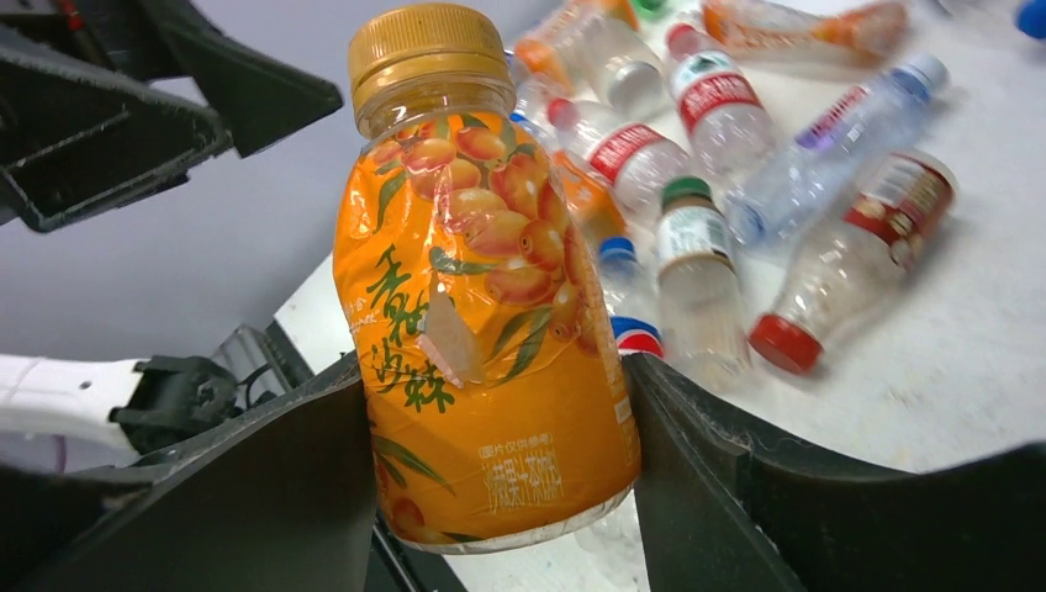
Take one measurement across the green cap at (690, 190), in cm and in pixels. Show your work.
True size ≈ 3.4 cm
Edge pixels: (663, 195), (708, 187)
Size in the image = √((708 - 663)² + (195 - 187)²) = 46 px
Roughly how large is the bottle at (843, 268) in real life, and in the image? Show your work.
True size ≈ 15.1 cm
Edge pixels: (757, 351), (946, 169)
Size in the image = √((946 - 757)² + (351 - 169)²) = 262 px
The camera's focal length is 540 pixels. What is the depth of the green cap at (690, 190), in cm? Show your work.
Depth = focal length × true size / size in the image = 540 × 3.4 / 46 = 39.9 cm
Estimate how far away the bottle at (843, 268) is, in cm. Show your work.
Depth = focal length × true size / size in the image = 540 × 15.1 / 262 = 31.1 cm
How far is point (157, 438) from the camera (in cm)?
43.5
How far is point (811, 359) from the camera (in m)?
0.308
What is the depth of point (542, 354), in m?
0.103
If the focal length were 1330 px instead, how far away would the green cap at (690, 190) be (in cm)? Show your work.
Depth = focal length × true size / size in the image = 1330 × 3.4 / 46 = 98.3 cm
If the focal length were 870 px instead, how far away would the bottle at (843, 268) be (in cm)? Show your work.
Depth = focal length × true size / size in the image = 870 × 15.1 / 262 = 50.1 cm
